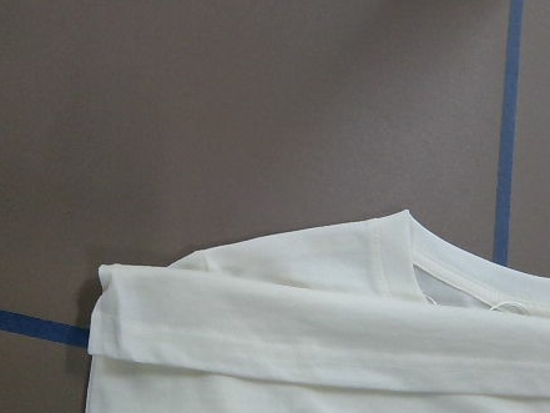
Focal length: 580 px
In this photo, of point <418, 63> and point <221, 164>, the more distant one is point <418, 63>.
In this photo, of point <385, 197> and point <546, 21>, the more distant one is point <546, 21>.
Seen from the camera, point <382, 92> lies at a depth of 15.3 inches.
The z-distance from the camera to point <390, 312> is 13.5 inches.
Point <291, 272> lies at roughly 13.3 inches from the camera.
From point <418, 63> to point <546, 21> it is 4.5 inches.
